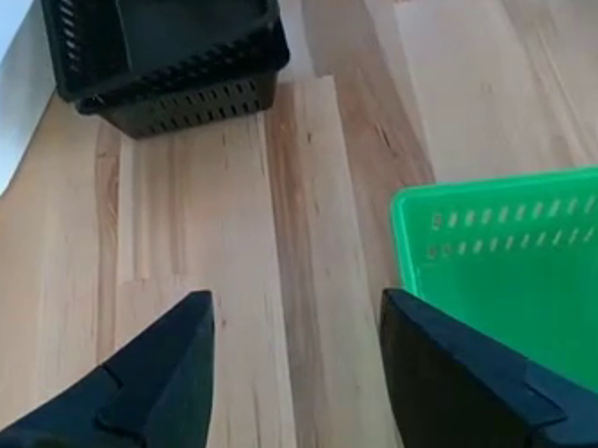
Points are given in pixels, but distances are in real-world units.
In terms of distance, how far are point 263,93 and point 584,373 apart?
20.6 centimetres

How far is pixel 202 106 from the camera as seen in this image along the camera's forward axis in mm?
314

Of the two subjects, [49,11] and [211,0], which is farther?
[211,0]

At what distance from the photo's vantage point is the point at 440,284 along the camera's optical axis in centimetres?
29.0

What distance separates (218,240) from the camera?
12.25 inches

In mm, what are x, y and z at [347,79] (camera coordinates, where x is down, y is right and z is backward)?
(-86, 28, -348)

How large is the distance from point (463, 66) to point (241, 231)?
16.0 cm

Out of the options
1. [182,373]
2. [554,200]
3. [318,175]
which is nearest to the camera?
[182,373]

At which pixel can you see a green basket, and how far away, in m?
(568,279), 0.287 m

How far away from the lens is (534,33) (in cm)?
34.9

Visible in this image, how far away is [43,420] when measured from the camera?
59 mm

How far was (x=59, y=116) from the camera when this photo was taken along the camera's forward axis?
355 mm

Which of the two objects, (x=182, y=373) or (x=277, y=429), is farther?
(x=277, y=429)

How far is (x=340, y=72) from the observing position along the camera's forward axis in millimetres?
350

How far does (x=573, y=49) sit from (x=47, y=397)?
1.128 ft

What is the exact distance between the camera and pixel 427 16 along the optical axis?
14.25 inches

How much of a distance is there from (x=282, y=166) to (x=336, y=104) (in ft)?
0.17

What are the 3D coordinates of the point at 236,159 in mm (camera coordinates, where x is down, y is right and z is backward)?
(-37, -37, -331)
